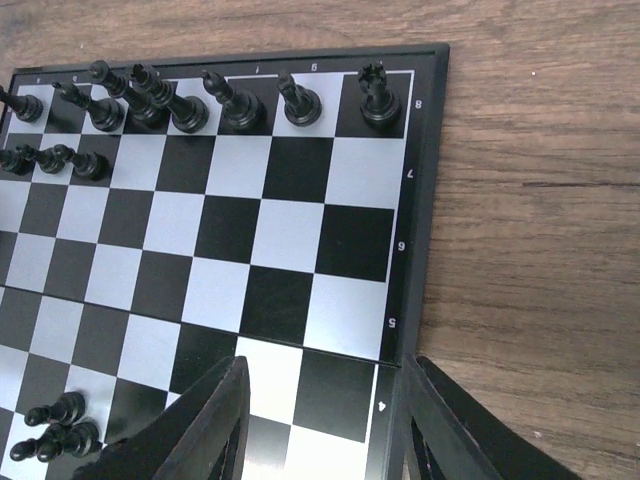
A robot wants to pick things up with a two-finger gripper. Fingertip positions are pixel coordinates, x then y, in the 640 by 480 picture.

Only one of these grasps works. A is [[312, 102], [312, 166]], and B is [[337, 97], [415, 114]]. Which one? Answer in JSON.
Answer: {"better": "B", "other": "misses"}

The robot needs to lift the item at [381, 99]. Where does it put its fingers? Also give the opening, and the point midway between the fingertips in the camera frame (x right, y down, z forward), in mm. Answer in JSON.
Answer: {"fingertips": [[341, 119], [421, 89]], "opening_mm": 36, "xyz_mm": [27, -59, 169]}

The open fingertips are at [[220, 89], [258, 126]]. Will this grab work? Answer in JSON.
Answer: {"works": true}

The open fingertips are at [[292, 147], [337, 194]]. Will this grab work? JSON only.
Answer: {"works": false, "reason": "misses"}

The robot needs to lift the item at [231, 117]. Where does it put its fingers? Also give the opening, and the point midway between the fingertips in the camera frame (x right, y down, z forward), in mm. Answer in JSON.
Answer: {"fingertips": [[217, 132], [261, 80]], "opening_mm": 33, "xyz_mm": [-38, -64, 188]}

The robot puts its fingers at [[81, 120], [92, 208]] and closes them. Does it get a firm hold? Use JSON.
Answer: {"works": false, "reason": "blocked"}

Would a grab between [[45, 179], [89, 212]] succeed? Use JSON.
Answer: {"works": false, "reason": "misses"}

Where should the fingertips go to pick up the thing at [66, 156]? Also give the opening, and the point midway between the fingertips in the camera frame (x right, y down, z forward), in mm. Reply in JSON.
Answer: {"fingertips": [[69, 142], [106, 180]], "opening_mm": 40, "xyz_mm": [-129, -44, 216]}

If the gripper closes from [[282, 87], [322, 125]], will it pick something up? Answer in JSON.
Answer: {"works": true}

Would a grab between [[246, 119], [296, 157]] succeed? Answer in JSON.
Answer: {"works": false, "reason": "misses"}

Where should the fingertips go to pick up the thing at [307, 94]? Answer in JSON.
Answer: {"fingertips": [[274, 80], [333, 130]]}

